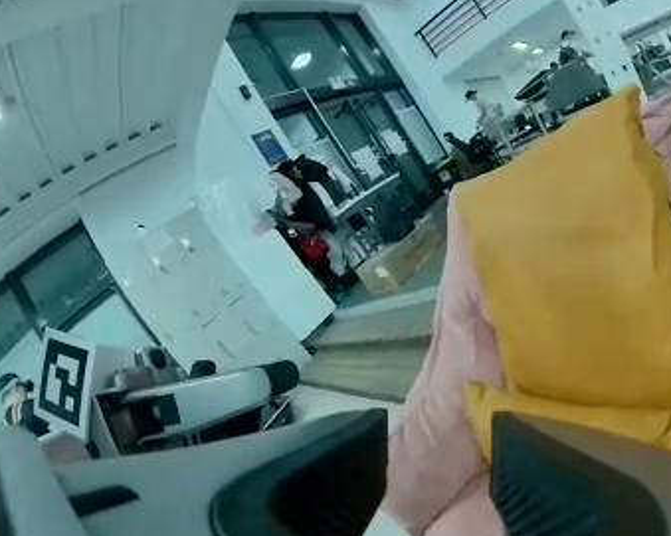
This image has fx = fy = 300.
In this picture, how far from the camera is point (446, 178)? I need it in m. about 5.435 m
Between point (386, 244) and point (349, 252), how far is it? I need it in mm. about 1011 mm
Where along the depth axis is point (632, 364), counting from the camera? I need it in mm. about 234 mm
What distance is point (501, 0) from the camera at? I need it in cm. about 393.5 cm
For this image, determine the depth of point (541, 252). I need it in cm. about 34.6 cm
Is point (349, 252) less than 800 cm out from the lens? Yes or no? yes
